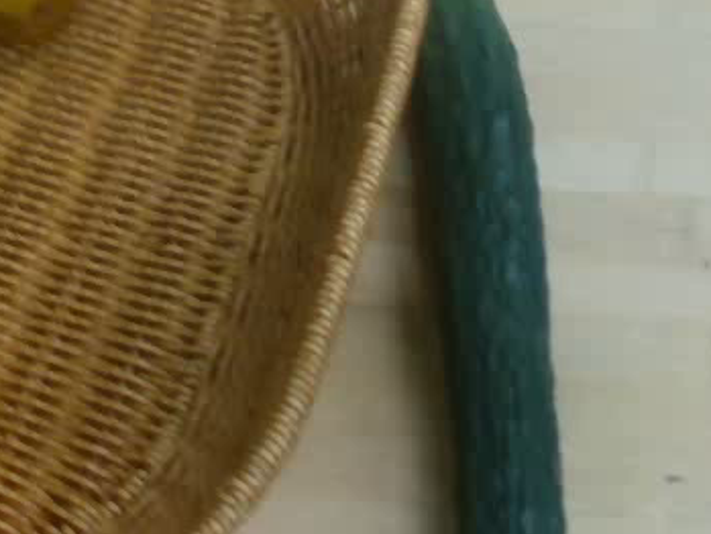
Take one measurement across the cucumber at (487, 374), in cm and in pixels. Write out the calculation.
True size ~ 3.4 cm
Opposite edges: (446, 378), (552, 370)
Size in the image = sqrt((552 - 446)**2 + (378 - 370)**2) = 106 px
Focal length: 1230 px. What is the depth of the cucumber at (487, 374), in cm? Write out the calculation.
Distance = focal length * true size / size in the image = 1230 * 3.4 / 106 = 39.5 cm
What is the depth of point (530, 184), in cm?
40.6
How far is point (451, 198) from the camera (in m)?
0.41
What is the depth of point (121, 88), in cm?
44.9
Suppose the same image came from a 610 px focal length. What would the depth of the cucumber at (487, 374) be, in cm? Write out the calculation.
Distance = focal length * true size / size in the image = 610 * 3.4 / 106 = 19.6 cm
